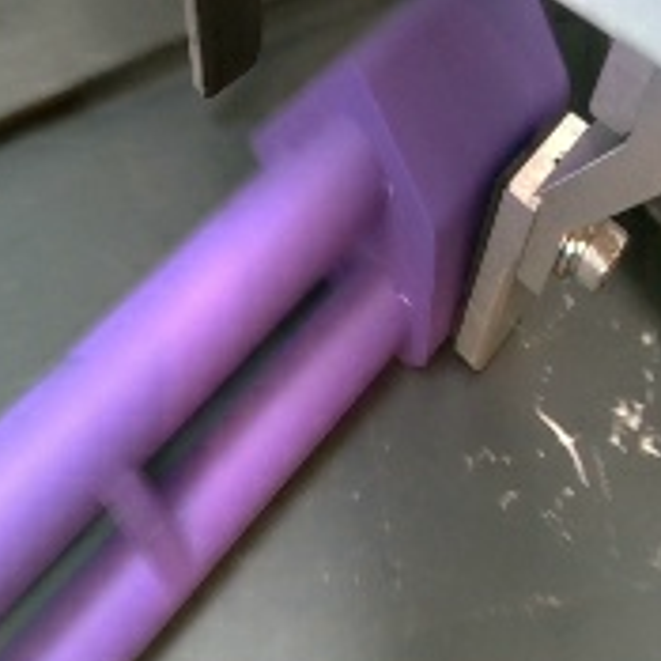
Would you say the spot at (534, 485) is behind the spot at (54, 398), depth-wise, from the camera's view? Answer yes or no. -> Yes.
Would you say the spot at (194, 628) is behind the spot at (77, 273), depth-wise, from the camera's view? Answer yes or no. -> No.
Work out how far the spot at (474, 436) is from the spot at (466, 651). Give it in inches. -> 1.3
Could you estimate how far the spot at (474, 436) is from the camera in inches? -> 5.0
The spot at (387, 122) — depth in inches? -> 3.8
